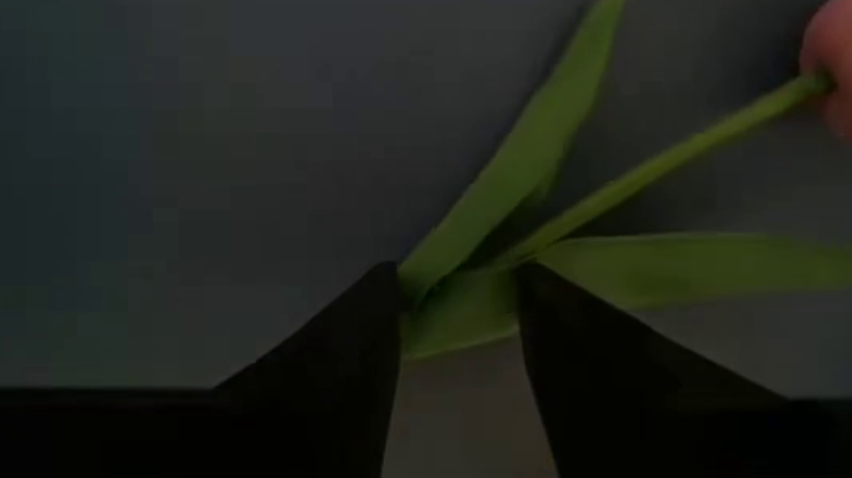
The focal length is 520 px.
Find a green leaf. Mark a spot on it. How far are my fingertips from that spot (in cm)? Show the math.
Where the fingertips would meet: at (464, 282), depth ≈ 10.9 cm
Green leaf: at (528, 157), depth ≈ 10.8 cm
Forward = object depth - fingertip depth = 10.8 - 10.9 = -0.1 cm
Right of the fingertips ≈ 1.3 cm
Down from the fingertips ≈ -2.6 cm
Straight-line distance = √(forward² + right² + down²) = √((-0.1)² + 1.3² + (-2.6)²) = 2.9 cm
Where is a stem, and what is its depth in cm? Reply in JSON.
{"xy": [809, 85], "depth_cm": 9.7}
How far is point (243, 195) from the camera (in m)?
0.114
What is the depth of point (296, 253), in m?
0.118
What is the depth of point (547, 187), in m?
0.112
